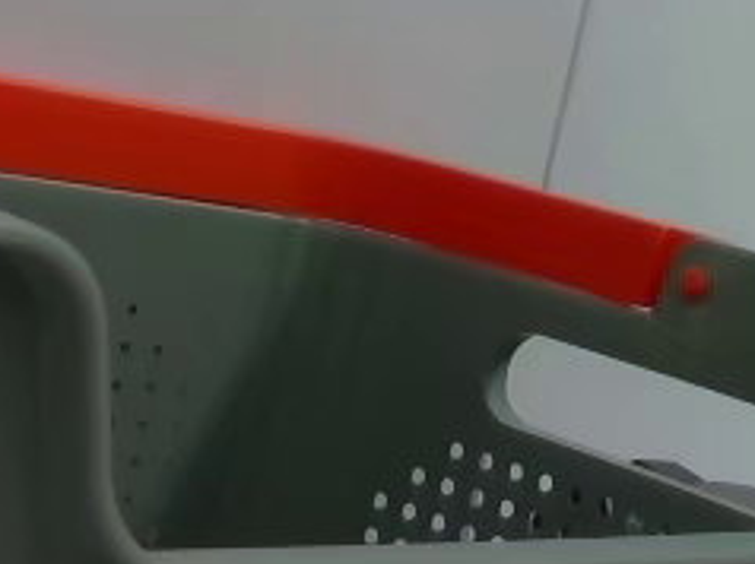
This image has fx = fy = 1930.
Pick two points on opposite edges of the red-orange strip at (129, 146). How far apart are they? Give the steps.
Physical span ≈ 2.3 cm
Edges: (122, 189), (138, 102)
Span in the image = √((138 − 122)² + (189 − 102)²) = 88 px
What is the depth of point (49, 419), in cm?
19.9
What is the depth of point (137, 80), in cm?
51.6
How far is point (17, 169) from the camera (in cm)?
48.3
